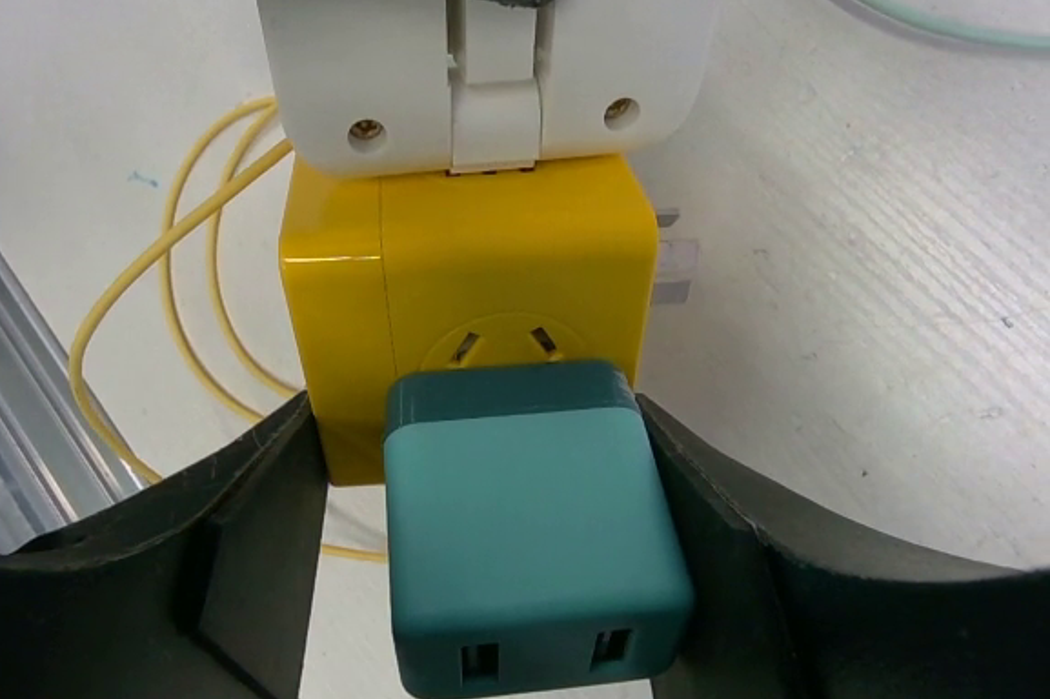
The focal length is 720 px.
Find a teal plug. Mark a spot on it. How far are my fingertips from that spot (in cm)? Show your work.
Where the fingertips would meet: at (475, 410), depth ≈ 14.9 cm
Teal plug: at (537, 568), depth ≈ 9.6 cm
Forward = object depth − fingertip depth = 9.6 − 14.9 = -5.3 cm
Right of the fingertips ≈ 0.9 cm
Down from the fingertips ≈ 1.5 cm
Distance = √(forward² + right² + down²) = √((-5.3)² + 0.9² + 1.5²) = 5.6 cm
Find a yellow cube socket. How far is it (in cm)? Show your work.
Pixel: (421, 272)
Opposite edges: (294, 323), (645, 319)
Span in the image = √((645 − 294)² + (323 − 319)²) = 351 px
True span ≈ 5.6 cm
Distance from the camera = focal length × true span ÷ span in the image = 720 × 5.6 ÷ 351 = 11.5 cm
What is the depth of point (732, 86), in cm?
18.8
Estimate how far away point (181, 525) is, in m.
0.080
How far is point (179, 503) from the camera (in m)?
0.088
